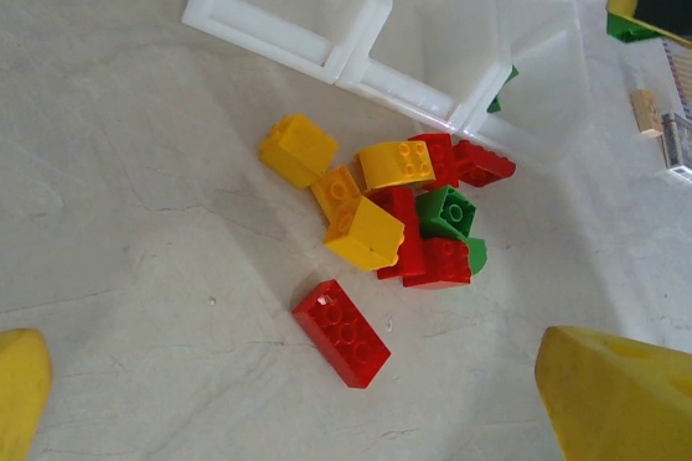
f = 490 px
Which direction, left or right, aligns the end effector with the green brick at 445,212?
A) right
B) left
A
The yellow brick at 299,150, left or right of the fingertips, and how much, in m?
Right: 0.008 m.
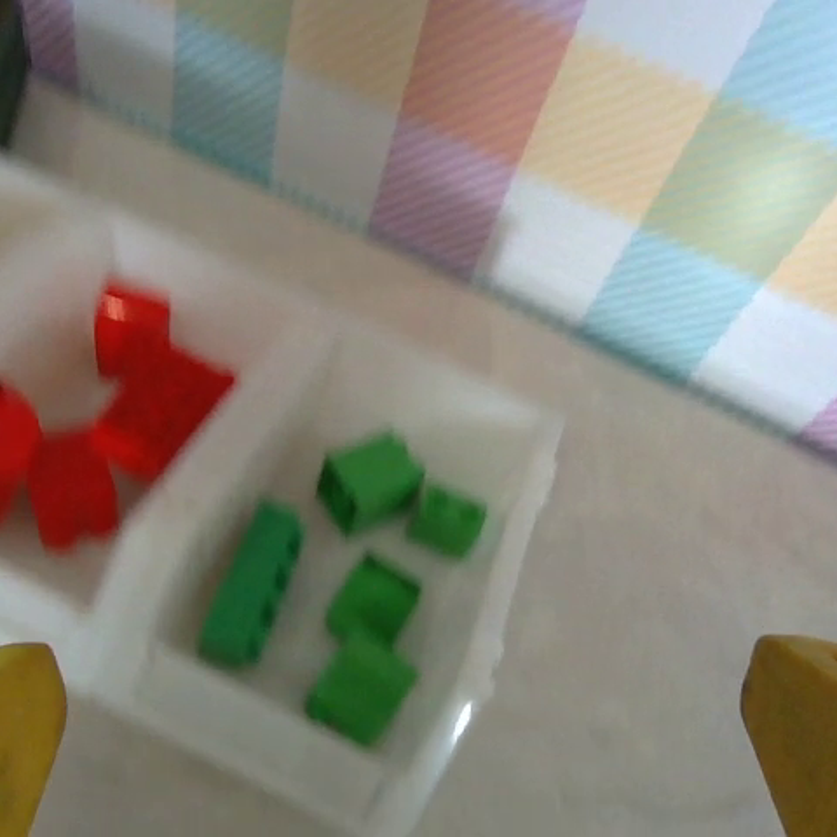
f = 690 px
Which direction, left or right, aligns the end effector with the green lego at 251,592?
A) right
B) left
B
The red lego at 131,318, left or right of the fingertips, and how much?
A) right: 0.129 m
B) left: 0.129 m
B
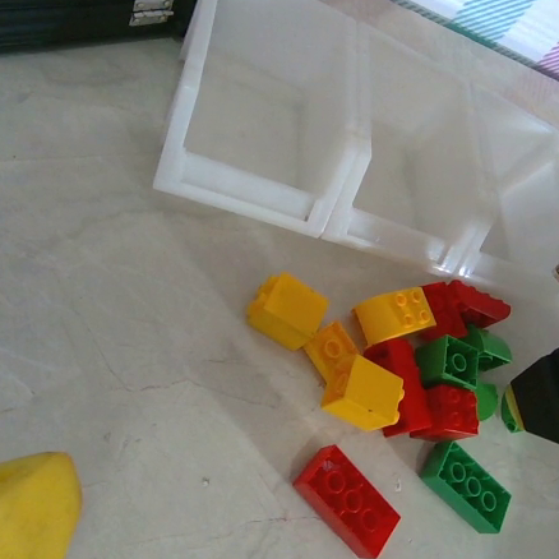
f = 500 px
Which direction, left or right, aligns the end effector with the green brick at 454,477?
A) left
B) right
B
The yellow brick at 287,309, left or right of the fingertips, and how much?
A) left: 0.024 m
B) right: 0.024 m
A
